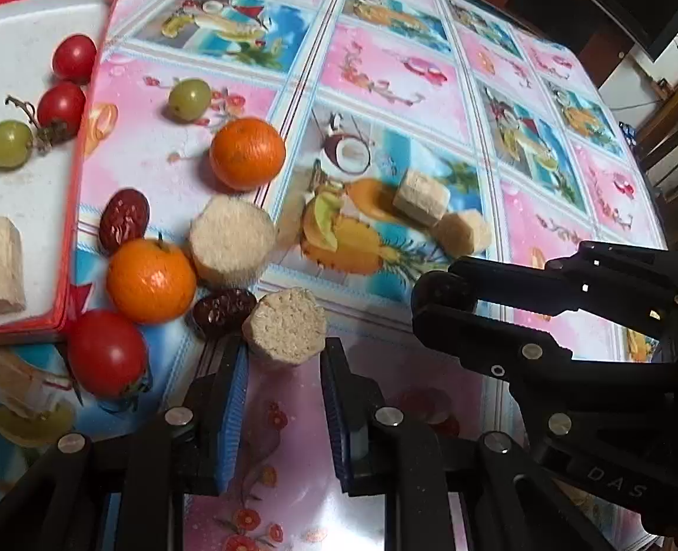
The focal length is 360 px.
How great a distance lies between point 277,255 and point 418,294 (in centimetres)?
6.4

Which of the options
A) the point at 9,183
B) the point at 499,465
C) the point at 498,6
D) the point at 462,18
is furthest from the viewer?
the point at 498,6

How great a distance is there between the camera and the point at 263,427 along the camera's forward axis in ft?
0.42

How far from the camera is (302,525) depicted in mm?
114

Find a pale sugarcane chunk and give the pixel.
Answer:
[286,328]

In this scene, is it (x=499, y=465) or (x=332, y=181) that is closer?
(x=499, y=465)

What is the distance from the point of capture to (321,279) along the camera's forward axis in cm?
16.4

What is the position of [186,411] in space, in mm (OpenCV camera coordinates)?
(-37, 34, 80)

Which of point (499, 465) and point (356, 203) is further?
point (356, 203)

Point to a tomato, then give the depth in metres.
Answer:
(106, 353), 0.098 metres

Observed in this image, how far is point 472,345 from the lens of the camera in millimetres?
121

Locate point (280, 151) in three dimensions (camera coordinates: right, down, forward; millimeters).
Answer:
(-26, -57, 158)

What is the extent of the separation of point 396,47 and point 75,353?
1.098 feet

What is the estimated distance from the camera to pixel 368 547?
0.12 meters

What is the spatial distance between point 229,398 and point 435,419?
104 millimetres

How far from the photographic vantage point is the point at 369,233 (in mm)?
184

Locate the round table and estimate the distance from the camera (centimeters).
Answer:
[405, 50], 28.8 centimeters

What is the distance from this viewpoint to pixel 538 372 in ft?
0.31

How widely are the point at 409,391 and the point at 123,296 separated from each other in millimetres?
124

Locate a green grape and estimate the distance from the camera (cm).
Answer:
(189, 99), 16.3 cm

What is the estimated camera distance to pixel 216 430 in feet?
0.25
